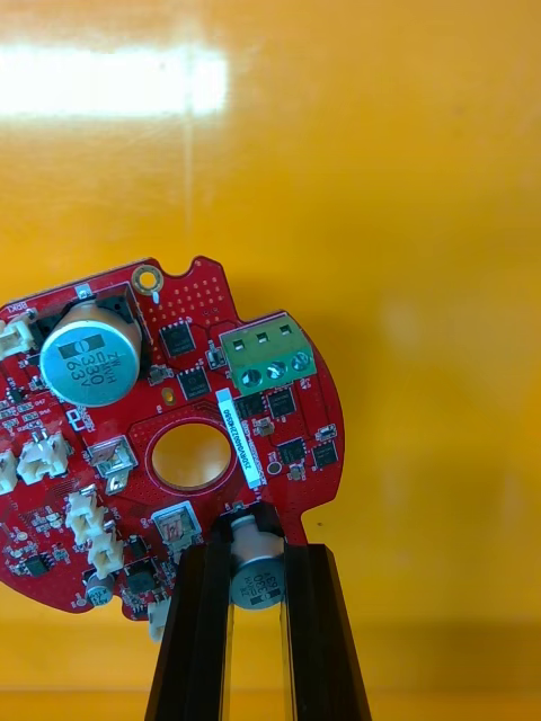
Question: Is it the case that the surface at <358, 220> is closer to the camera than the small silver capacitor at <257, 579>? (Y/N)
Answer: N

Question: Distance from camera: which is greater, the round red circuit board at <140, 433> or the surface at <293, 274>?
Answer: The surface at <293, 274>

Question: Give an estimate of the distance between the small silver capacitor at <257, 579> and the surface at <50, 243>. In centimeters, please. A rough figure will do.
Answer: 10 cm

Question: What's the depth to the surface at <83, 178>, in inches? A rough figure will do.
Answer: 5 in

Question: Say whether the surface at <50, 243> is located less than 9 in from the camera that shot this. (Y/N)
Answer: Y

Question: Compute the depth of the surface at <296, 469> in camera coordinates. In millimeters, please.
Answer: 109 mm

